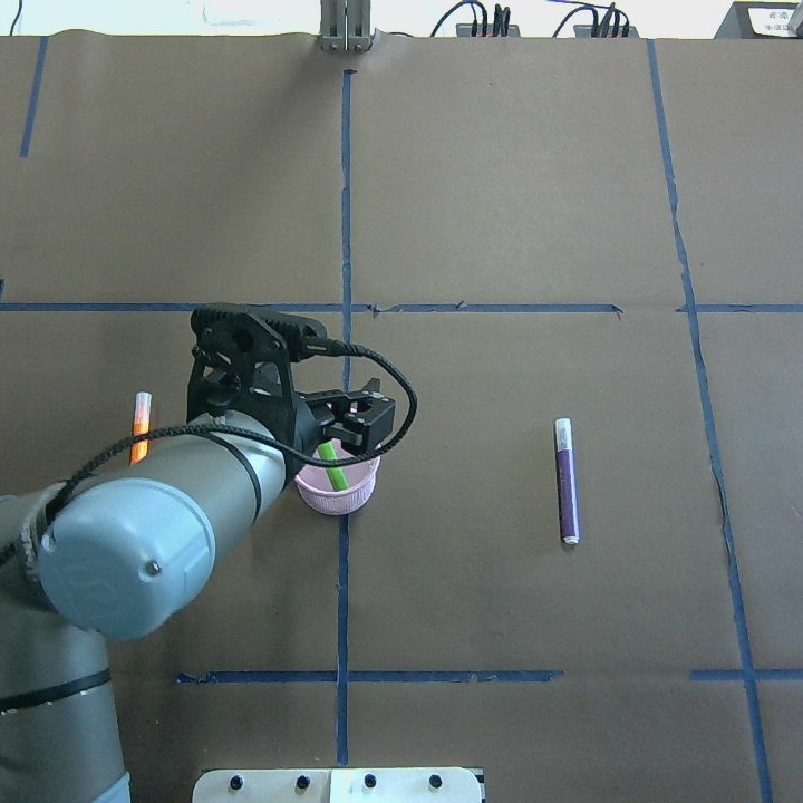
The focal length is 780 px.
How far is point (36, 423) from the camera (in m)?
0.846
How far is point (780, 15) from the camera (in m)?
1.110
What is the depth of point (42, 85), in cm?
99.9
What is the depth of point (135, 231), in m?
0.932
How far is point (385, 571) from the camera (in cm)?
79.0
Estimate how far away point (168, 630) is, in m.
0.768
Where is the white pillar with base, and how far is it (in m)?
(213, 784), 0.710 m
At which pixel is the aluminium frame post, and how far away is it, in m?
(345, 25), 0.992 m
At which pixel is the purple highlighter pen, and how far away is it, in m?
(563, 433), 0.842 m
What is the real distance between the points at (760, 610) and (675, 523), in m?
0.114
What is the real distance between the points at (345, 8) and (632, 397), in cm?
59.0
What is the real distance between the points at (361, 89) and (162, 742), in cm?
80.0
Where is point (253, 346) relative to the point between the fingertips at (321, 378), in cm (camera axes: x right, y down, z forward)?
-3.3, -1.5, -18.1
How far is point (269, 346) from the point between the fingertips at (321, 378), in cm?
18.8
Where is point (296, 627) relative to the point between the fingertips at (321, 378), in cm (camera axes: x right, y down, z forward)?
-3.1, 24.2, 10.0
